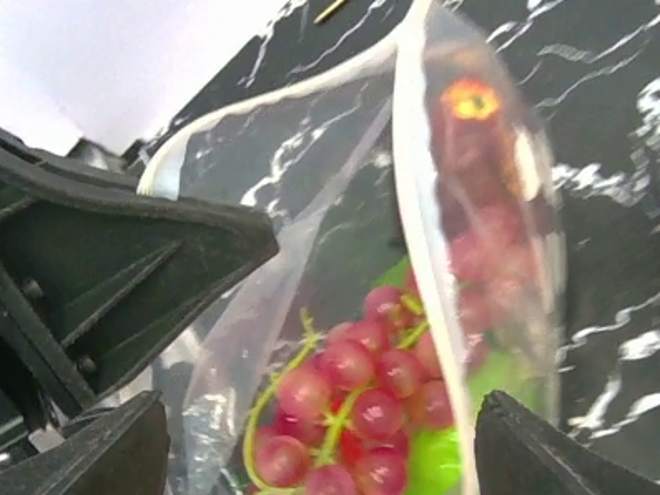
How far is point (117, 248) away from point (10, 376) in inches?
1.78

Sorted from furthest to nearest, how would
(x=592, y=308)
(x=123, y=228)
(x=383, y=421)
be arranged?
(x=592, y=308)
(x=383, y=421)
(x=123, y=228)

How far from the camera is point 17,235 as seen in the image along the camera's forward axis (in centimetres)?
18.9

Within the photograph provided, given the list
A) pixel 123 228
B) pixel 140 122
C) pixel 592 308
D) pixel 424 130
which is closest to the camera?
pixel 424 130

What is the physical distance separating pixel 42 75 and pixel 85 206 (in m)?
0.395

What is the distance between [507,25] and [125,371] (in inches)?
13.41

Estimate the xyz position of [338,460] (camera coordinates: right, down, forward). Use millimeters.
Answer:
(3, 73, 239)

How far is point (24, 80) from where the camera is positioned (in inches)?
21.08

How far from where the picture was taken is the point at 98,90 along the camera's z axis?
22.55 inches

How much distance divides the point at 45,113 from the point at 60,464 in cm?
51.8

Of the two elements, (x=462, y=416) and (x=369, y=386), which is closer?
(x=462, y=416)

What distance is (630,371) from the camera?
14.09 inches

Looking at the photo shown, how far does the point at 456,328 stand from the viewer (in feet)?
0.619

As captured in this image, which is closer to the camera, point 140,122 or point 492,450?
point 492,450

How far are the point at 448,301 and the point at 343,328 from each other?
87 millimetres

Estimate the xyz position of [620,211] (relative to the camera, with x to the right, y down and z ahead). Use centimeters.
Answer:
(15.4, -1.8, 38.5)

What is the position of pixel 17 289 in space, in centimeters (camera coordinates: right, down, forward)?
(-8.0, 1.1, 18.4)

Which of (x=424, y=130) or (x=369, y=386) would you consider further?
(x=369, y=386)

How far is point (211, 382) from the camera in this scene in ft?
0.852

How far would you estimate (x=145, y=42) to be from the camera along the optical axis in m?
0.560

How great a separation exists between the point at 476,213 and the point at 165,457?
0.360ft

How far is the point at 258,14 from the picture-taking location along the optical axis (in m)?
0.559

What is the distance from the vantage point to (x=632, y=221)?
1.251 ft
